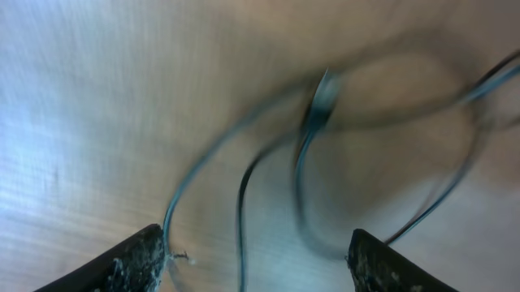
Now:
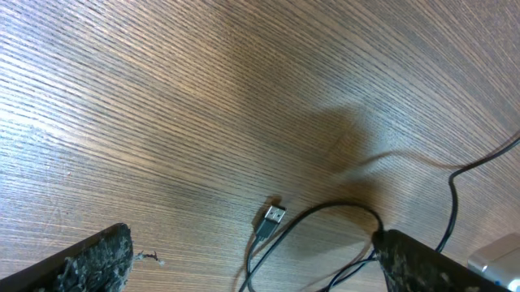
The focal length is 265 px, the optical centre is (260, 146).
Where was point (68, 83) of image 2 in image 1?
out of view
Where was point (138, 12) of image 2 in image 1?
out of view
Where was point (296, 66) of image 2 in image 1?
out of view
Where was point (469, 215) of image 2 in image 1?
out of view
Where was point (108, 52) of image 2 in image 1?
out of view
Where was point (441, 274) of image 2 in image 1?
on the gripper
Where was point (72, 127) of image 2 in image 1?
out of view
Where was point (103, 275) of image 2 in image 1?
on the gripper
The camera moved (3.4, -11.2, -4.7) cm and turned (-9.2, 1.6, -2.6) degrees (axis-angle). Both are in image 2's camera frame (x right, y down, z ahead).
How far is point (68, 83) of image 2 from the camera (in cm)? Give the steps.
Match in image 1: out of view, so can't triangulate
Estimated depth ≈ 12.4 cm
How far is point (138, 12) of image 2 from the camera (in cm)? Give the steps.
Match in image 1: out of view, so can't triangulate
Estimated depth ≈ 11.6 cm
